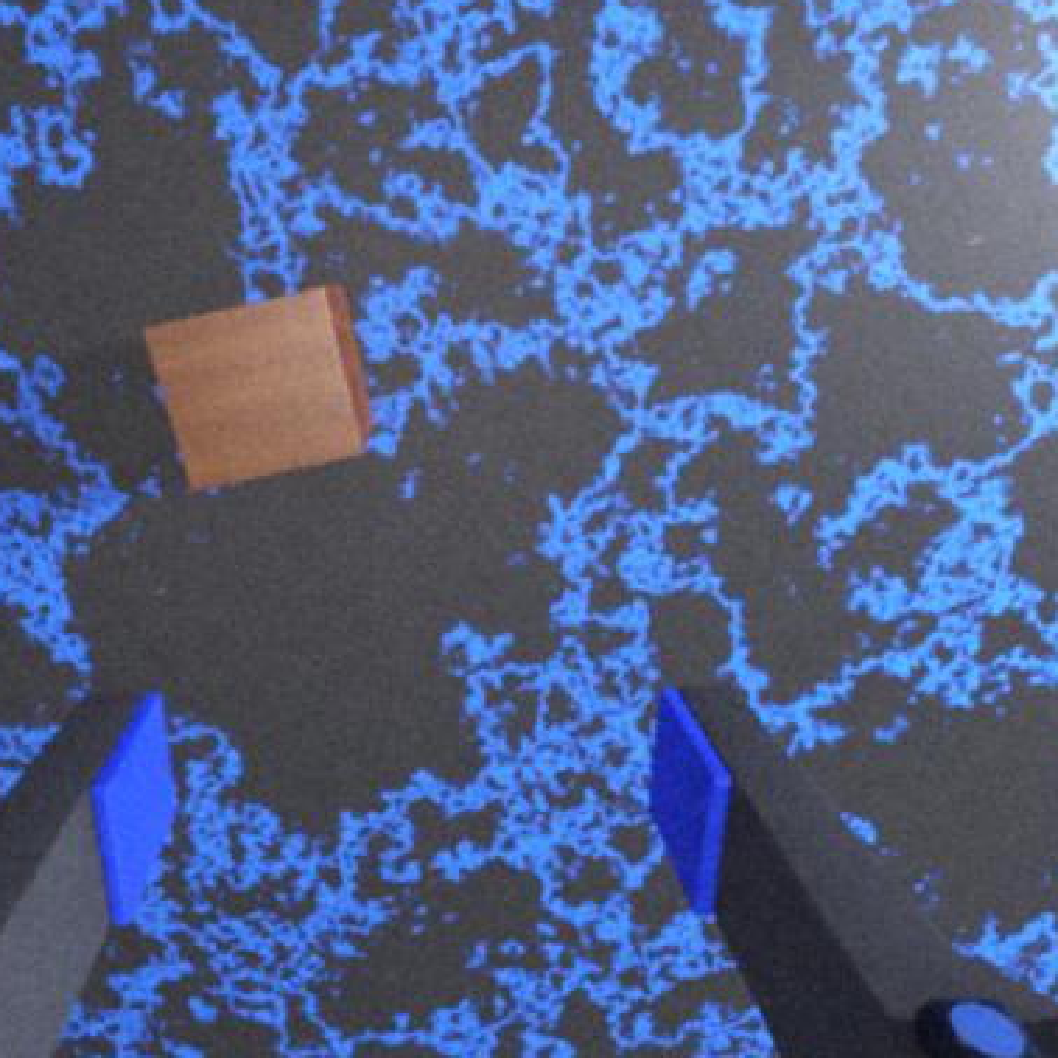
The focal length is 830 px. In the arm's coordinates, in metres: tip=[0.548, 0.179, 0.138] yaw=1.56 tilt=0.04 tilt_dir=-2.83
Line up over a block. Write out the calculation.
Block: at (264, 387)
Spot straight below the gripper: (415, 505)
Error right in the image ~ -0.033 m
Error up in the image ~ 0.042 m
Image right, in the arm's axes = (cos(yaw), sin(yaw)) = (cos(1.56), sin(1.56)) = (0.011, 1.000)
Image up, in the arm's axes = (-sin(yaw), cos(yaw)) = (-1.000, 0.011)
Move = error right * image right + error up * image up = -0.033 * (0.011, 1.000) + 0.042 * (-1.000, 0.011) = (-0.042, -0.033) m
New position = tip + move = (0.548, 0.179) + (-0.042, -0.033) = (0.506, 0.146) m
Distance to move = sqrt((-0.042)**2 + (-0.033)**2) = 0.053 m
Already lined up (within 0.02 m)? 0.053 >= 0.02, so no
